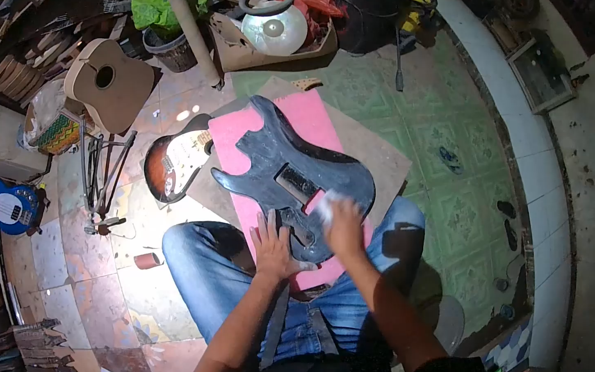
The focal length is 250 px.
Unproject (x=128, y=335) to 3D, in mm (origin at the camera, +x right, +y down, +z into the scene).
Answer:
(-836, 717, 866)

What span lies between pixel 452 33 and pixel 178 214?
2134 millimetres

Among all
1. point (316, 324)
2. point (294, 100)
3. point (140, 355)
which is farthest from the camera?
point (140, 355)

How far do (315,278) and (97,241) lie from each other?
1.09 meters

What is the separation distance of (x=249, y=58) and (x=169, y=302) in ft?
3.81

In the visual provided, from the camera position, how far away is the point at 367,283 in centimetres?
45.4

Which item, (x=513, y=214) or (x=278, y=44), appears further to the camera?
(x=513, y=214)

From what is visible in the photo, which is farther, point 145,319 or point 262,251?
point 145,319

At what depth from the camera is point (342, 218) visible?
0.54 m

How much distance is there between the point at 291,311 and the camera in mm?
500

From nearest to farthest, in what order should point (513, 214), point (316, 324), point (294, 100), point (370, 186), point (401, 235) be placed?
1. point (316, 324)
2. point (401, 235)
3. point (370, 186)
4. point (294, 100)
5. point (513, 214)

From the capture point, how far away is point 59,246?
35.36 inches

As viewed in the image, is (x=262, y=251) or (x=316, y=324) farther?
(x=262, y=251)

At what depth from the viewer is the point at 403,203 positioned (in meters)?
0.65

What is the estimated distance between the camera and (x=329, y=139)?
0.70 m

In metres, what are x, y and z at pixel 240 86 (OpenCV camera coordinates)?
(-0.271, -0.500, 1.162)

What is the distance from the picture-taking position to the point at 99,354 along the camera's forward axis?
804 mm

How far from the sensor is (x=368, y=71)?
1.23 m

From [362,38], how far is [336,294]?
121.9 cm

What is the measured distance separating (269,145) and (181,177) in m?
0.55

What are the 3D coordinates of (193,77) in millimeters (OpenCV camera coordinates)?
(-524, -581, 1148)

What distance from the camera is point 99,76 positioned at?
724mm

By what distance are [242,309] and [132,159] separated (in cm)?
101.5
